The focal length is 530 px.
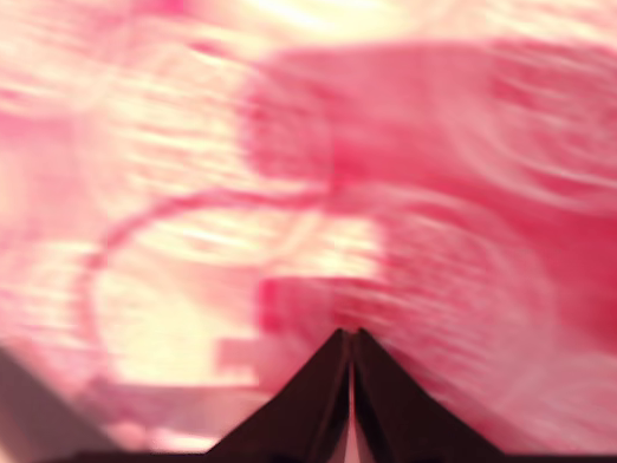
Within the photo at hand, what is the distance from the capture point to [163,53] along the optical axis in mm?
131

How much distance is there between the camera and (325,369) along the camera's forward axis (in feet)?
0.350

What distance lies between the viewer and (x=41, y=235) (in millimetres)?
146

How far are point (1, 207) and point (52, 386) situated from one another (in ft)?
0.165

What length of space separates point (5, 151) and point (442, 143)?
0.114 metres

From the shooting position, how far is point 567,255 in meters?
0.109

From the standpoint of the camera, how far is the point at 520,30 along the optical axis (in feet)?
0.355

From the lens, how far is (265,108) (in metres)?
0.126

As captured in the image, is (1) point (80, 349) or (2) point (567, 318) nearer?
(2) point (567, 318)

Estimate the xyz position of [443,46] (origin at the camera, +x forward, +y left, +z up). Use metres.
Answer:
(0.113, -0.029, 0.039)

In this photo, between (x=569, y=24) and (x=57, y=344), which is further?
(x=57, y=344)

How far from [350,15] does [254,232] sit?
5.4cm

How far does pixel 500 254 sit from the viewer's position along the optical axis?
0.113 m

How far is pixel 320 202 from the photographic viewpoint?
0.125 meters

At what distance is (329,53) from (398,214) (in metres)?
0.039

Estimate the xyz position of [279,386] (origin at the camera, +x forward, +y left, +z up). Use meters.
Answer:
(0.132, 0.007, -0.038)

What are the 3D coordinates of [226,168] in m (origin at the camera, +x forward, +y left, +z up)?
(0.131, 0.020, 0.015)

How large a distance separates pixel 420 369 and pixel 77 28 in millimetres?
117

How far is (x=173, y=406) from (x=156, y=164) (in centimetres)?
6.2

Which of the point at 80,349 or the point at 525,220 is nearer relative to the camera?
the point at 525,220

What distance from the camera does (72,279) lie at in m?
0.145
